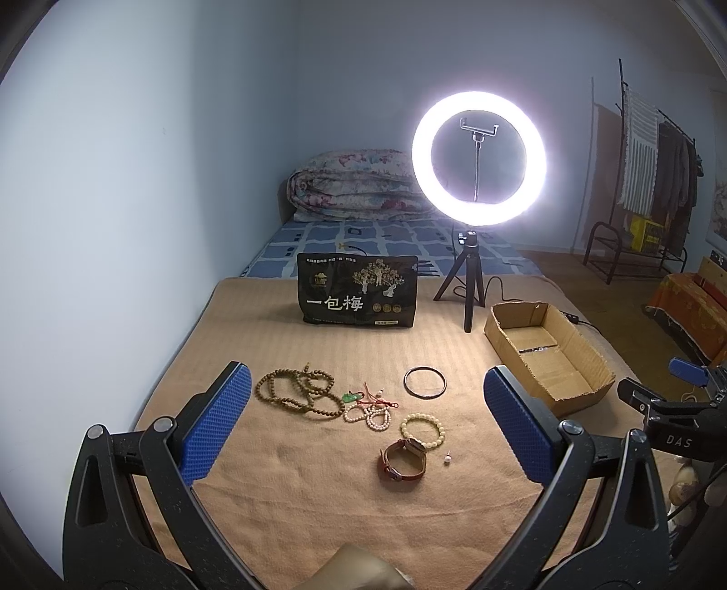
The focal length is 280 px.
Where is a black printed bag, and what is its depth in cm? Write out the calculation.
Pixel: (357, 290)
Edge pixels: (297, 288), (417, 292)
Apparent span = √((417 - 297)² + (292 - 288)²) = 120 px
Actual span ≈ 24.0 cm
Depth = focal length × actual span / apparent span = 280 × 24.0 / 120 = 56.0 cm
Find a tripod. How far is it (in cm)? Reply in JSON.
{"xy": [477, 159], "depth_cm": 46.4}
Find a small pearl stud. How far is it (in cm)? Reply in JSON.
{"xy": [448, 459], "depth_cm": 30.9}
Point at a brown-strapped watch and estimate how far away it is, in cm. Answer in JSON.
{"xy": [404, 460], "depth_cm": 31.4}
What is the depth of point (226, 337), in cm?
52.4
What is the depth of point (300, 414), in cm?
37.9
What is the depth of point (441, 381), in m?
0.440
